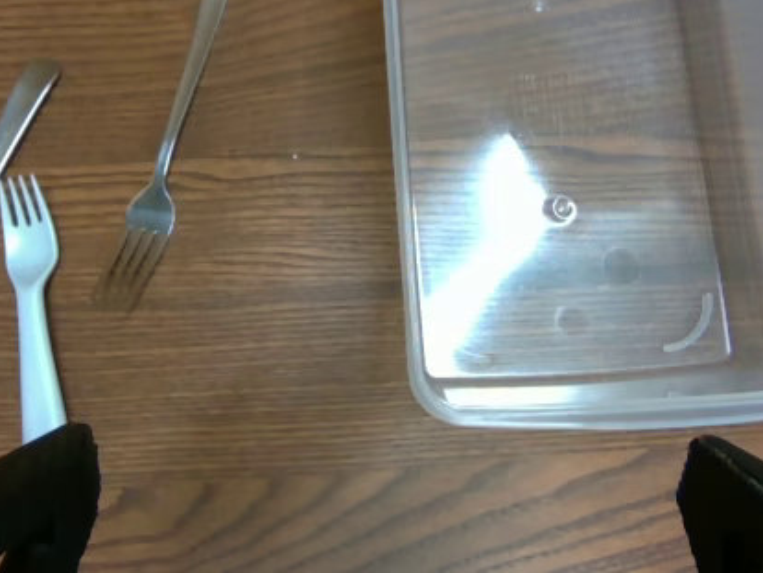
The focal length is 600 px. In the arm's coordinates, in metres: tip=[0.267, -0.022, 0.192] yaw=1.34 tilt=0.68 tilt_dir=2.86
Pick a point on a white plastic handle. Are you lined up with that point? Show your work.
White plastic handle: pixel (45, 415)
Going straight down, the gripper lands at: (370, 402)
Error right in the picture ≈ -0.152 m
Error up in the picture ≈ -0.008 m
Picture right, in the arm's axes = (cos(yaw), sin(yaw)) = (cos(1.34), sin(1.34)) = (0.229, 0.973)
Picture up, in the arm's axes = (-sin(yaw), cos(yaw)) = (-0.973, 0.229)
Move = error right · picture right + error up · picture up = -0.152 · (0.229, 0.973) + (-0.008) · (-0.973, 0.229) = (-0.027, -0.150) m
New position = tip + move = (0.267, -0.022) + (-0.027, -0.150) = (0.240, -0.172) m
Length of the move = √((-0.027)² + (-0.150)²) = 0.152 m
Lined up (within 0.02 m)? 0.152 ≥ 0.02, so no
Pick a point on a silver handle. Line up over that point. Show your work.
Silver handle: pixel (41, 74)
Going straight down, the gripper lands at: (370, 402)
Error right in the picture ≈ -0.178 m
Error up in the picture ≈ 0.166 m
Picture right, in the arm's axes = (cos(yaw), sin(yaw)) = (cos(1.34), sin(1.34)) = (0.229, 0.973)
Picture up, in the arm's axes = (-sin(yaw), cos(yaw)) = (-0.973, 0.229)
Move = error right · picture right + error up · picture up = -0.178 · (0.229, 0.973) + 0.166 · (-0.973, 0.229) = (-0.202, -0.135) m
New position = tip + move = (0.267, -0.022) + (-0.202, -0.135) = (0.065, -0.157) m
Length of the move = √((-0.202)² + (-0.135)²) = 0.243 m
Lined up already (within 0.02 m)? 0.243 ≥ 0.02, so no
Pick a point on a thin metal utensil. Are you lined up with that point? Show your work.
Thin metal utensil: pixel (152, 207)
Going straight down, the gripper lands at: (370, 402)
Error right in the picture ≈ -0.113 m
Error up in the picture ≈ 0.095 m
Picture right, in the arm's axes = (cos(yaw), sin(yaw)) = (cos(1.34), sin(1.34)) = (0.229, 0.973)
Picture up, in the arm's axes = (-sin(yaw), cos(yaw)) = (-0.973, 0.229)
Move = error right · picture right + error up · picture up = -0.113 · (0.229, 0.973) + 0.095 · (-0.973, 0.229) = (-0.118, -0.088) m
New position = tip + move = (0.267, -0.022) + (-0.118, -0.088) = (0.149, -0.110) m
Length of the move = √((-0.118)² + (-0.088)²) = 0.147 m
Lined up (within 0.02 m)? 0.147 ≥ 0.02, so no
